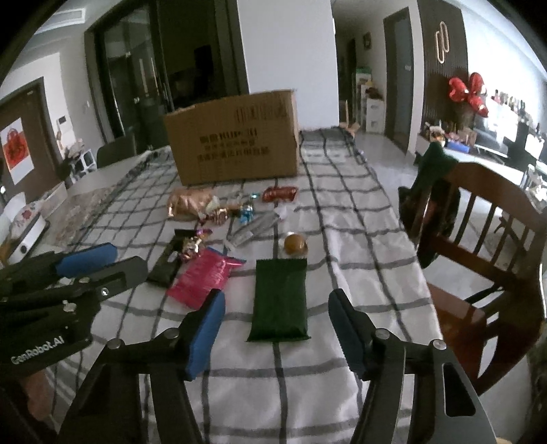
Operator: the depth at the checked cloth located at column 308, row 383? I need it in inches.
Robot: Approximately 5.1 inches.
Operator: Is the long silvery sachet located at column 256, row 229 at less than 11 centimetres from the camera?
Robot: Nope.
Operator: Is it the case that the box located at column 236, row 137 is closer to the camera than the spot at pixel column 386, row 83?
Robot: Yep.
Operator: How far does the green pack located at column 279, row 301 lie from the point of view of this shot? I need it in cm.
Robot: Approximately 18.1 centimetres.
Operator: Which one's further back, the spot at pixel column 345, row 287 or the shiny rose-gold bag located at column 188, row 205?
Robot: The shiny rose-gold bag located at column 188, row 205.
